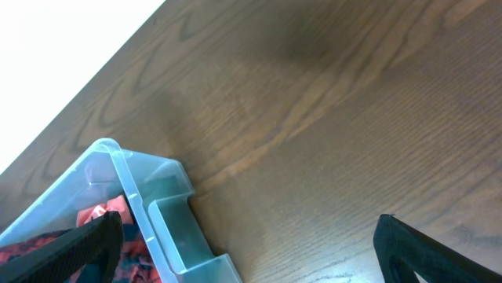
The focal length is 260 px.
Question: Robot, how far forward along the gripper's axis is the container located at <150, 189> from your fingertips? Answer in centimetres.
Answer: 18.9

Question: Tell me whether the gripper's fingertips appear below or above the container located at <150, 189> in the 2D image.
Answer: below

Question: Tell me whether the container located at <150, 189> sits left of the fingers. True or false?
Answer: true

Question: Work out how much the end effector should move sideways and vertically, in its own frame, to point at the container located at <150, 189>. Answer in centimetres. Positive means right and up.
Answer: [-12.3, -11.6]

